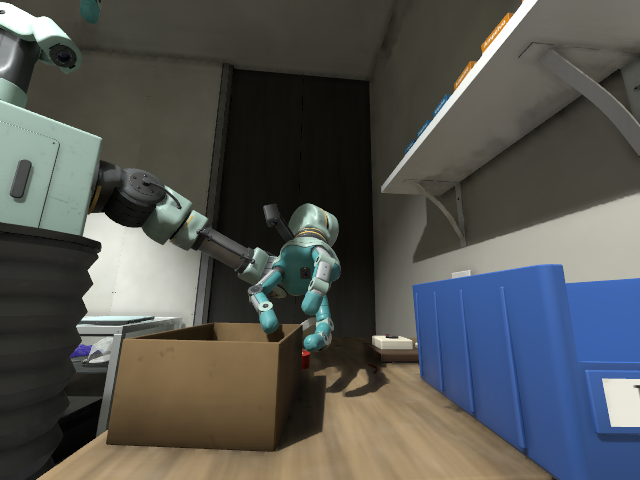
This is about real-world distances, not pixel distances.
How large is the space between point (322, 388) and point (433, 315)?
156mm

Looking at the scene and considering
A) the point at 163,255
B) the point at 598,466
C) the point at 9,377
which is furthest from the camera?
the point at 163,255

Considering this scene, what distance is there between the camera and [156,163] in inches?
62.28

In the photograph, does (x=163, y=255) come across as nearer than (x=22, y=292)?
No

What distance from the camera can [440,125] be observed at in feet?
1.76

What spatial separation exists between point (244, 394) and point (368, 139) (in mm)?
1818

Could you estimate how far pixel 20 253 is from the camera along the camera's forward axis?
1.110 feet

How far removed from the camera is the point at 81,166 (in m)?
0.47

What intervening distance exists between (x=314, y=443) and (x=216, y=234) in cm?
53.6

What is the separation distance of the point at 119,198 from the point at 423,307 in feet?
1.89

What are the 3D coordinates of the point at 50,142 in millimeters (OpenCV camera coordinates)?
(-440, -159, 444)

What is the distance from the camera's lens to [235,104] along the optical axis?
175.9 centimetres

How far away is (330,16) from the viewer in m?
1.47

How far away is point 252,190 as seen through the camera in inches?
64.71

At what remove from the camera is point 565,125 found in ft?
1.58

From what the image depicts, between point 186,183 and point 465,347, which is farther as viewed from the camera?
point 186,183

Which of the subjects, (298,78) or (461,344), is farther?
(298,78)

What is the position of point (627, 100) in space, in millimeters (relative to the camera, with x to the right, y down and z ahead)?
(443, -201, 391)

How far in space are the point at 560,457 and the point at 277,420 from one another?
6.71 inches

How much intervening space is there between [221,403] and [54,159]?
20.04 inches

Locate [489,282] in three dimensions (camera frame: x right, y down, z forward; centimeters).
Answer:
(13.6, 3.4, 21.7)

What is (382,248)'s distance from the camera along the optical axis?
1.47m

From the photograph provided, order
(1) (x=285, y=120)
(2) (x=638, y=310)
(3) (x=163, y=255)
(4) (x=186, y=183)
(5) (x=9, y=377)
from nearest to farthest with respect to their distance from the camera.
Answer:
(2) (x=638, y=310) → (5) (x=9, y=377) → (3) (x=163, y=255) → (4) (x=186, y=183) → (1) (x=285, y=120)
